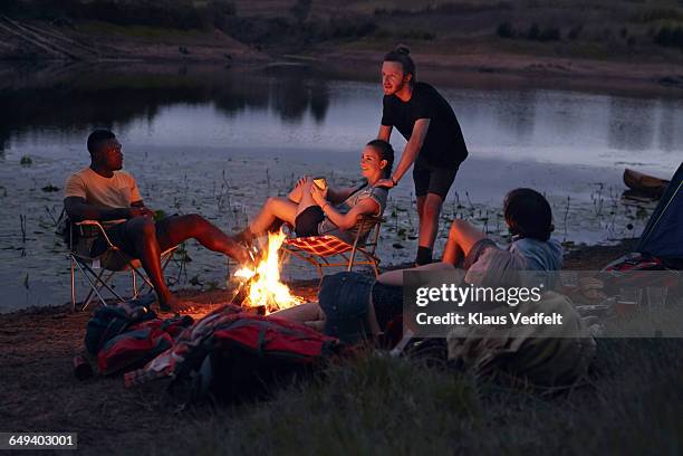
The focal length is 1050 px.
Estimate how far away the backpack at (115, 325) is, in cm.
511.3
